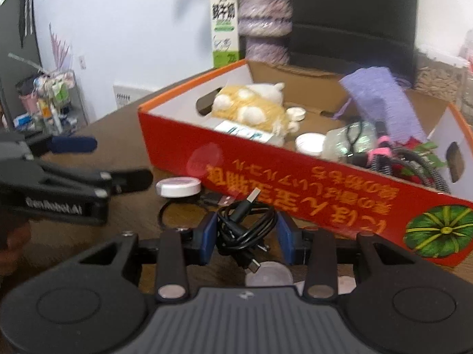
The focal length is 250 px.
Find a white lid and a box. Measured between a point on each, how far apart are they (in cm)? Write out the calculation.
White lid: pixel (174, 187), depth: about 21.0 cm
Box: pixel (346, 199), depth: about 16.4 cm
Gap in the image plane: about 13.1 cm
Depth gap = 21.0 - 16.4 = 4.6 cm
Straight-line distance = sqrt(gap in the image plane^2 + depth gap^2) = sqrt(13.1^2 + 4.6^2) = 13.9 cm
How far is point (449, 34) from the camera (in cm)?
37.4
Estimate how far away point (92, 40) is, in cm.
109.3
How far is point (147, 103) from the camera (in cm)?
24.4
